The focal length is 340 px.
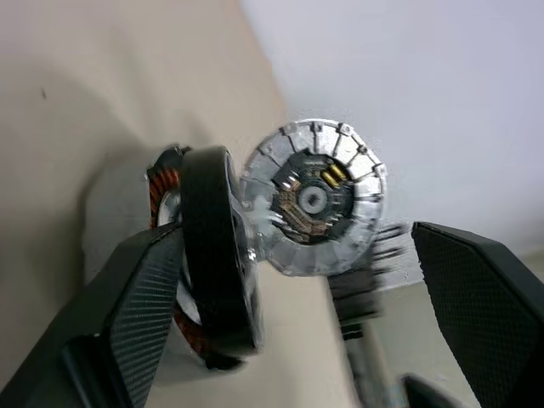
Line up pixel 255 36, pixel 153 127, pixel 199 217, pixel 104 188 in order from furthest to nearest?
pixel 255 36
pixel 153 127
pixel 104 188
pixel 199 217

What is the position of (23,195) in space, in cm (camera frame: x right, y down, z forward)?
(-7.9, -0.3, 10.4)

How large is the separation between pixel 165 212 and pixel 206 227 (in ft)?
0.10

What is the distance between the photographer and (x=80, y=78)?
141 millimetres

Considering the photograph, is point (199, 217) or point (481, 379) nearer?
point (481, 379)

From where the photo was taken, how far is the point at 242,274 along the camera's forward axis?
0.10 metres

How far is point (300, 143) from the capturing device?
0.610 feet

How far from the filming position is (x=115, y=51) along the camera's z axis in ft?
0.56

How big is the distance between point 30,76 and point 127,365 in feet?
0.37

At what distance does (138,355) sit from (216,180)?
53mm

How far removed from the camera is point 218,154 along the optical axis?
110 mm

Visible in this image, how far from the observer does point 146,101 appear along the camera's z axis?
7.23 inches

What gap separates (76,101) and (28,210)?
0.179ft

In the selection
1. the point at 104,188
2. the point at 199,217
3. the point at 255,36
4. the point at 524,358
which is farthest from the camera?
the point at 255,36

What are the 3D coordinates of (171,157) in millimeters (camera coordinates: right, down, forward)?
(-39, -19, 128)

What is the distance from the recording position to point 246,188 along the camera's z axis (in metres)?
0.18

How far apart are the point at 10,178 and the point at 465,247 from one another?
0.423 ft

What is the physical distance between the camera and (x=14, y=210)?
0.10 metres

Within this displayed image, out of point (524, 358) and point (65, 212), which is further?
point (65, 212)

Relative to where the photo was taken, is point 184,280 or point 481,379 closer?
point 481,379

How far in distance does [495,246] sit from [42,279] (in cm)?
12.5

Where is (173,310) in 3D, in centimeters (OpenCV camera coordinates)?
(-3.0, 3.2, 10.1)

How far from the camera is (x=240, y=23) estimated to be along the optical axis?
45.3 cm
